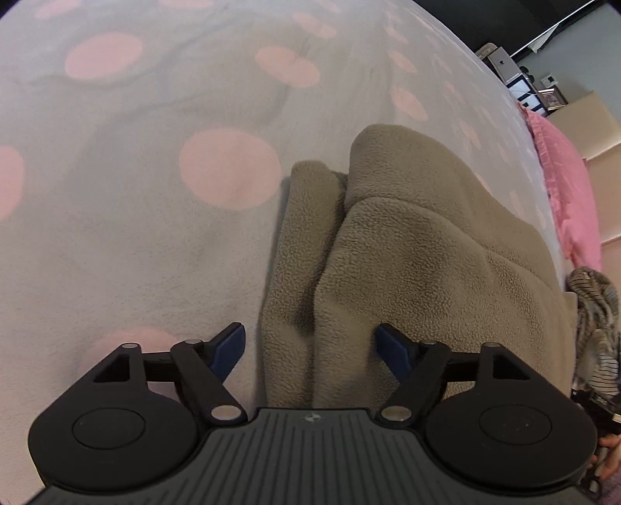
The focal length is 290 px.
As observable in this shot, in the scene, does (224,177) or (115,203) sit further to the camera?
(224,177)

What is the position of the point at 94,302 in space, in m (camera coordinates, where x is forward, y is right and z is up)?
(0.123, -0.119, -0.022)

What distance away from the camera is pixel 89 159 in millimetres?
138

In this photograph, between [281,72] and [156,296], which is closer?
[156,296]

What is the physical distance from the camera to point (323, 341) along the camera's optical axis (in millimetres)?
131

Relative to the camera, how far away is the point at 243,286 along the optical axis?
17.0cm

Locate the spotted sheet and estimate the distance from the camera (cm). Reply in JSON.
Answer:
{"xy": [155, 241], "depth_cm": 15.0}

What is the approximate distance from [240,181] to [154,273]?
0.280 ft

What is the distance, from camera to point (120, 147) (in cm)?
15.2

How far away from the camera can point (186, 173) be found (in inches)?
6.77

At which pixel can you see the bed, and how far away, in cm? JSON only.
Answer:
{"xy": [136, 233], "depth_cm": 14.5}

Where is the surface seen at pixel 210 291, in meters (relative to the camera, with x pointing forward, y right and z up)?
(0.159, -0.060, -0.018)

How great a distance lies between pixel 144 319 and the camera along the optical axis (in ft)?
0.44

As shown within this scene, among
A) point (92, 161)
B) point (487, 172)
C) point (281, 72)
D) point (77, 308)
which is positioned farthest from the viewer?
point (487, 172)

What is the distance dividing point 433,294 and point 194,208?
5.81 inches

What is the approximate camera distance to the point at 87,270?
0.409 feet

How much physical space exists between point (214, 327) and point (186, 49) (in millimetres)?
252

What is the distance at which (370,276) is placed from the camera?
0.14 meters
